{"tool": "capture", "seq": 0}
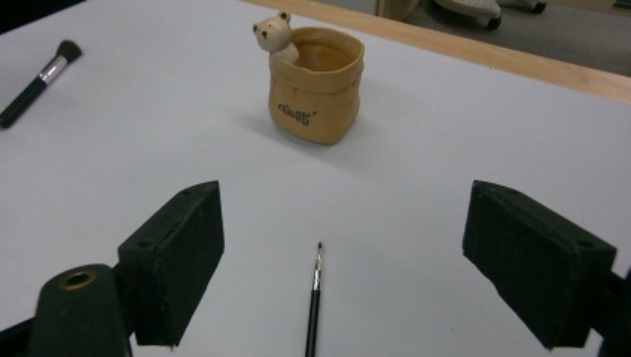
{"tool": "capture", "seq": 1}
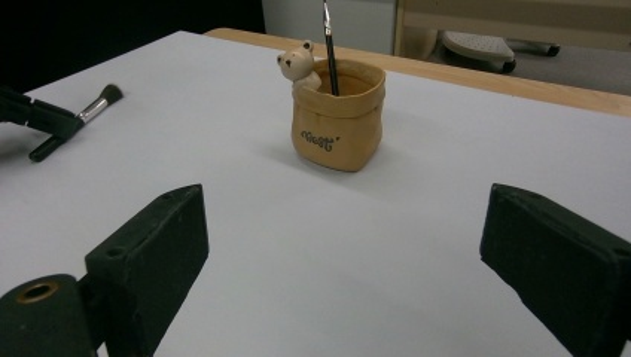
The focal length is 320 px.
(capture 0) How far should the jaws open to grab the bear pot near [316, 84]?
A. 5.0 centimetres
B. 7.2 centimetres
B
